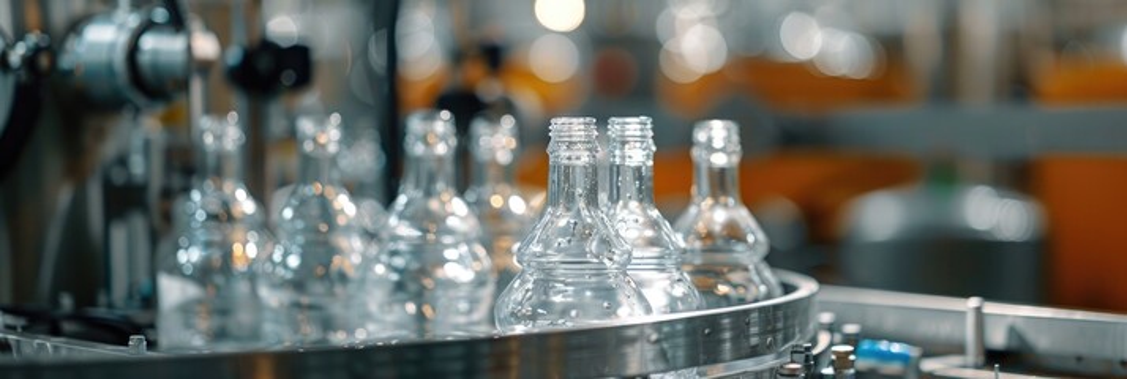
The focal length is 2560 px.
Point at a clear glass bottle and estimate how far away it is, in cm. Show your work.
Position in the image: (213, 251)
Endpoints: (201, 349), (226, 116)
Size in the image = sqrt((226 - 201)^2 + (349 - 116)^2) = 234 px
Real size: about 15.0 cm
Depth = focal length * real size / size in the image = 2560 * 15.0 / 234 = 164.1 cm
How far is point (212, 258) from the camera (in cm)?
163.5
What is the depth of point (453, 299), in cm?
156.0
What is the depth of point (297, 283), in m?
1.59
